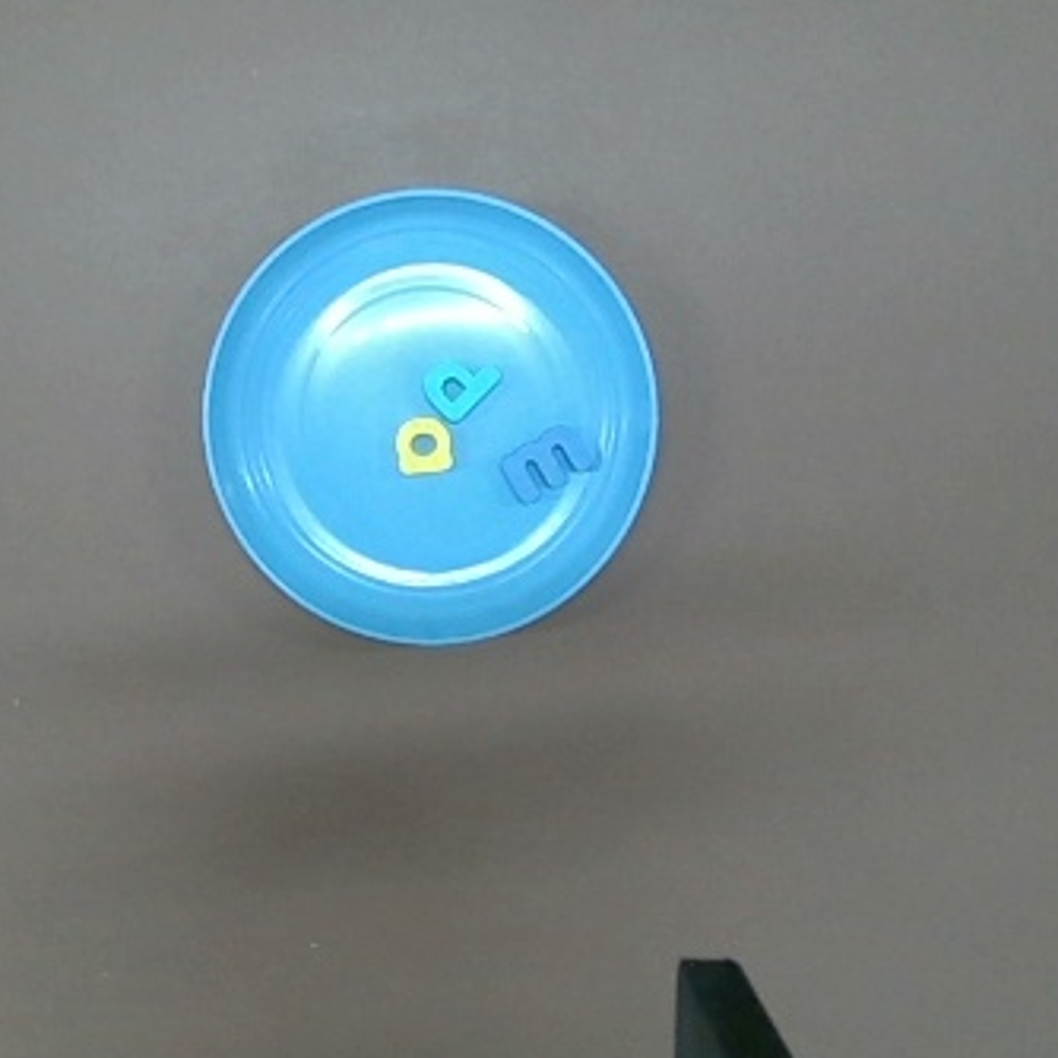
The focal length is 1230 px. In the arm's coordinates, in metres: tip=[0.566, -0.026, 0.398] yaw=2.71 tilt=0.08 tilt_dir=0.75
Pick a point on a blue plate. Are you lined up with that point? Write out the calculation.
Blue plate: pixel (432, 413)
Spot straight below the gripper: (399, 521)
Error right in the image ≈ 0.016 m
Error up in the image ≈ 0.048 m
Image right, in the arm's axes = (cos(yaw), sin(yaw)) = (cos(2.71), sin(2.71)) = (-0.908, 0.418)
Image up, in the arm's axes = (-sin(yaw), cos(yaw)) = (-0.418, -0.908)
Move = error right * image right + error up * image up = 0.016 * (-0.908, 0.418) + 0.048 * (-0.418, -0.908) = (-0.035, -0.037) m
Target = tip + move = (0.566, -0.026) + (-0.035, -0.037) = (0.531, -0.063) m
Distance to move = sqrt((-0.035)^2 + (-0.037)^2) = 0.051 m
Lined up (within 0.02 m)? 0.051 >= 0.02, so no
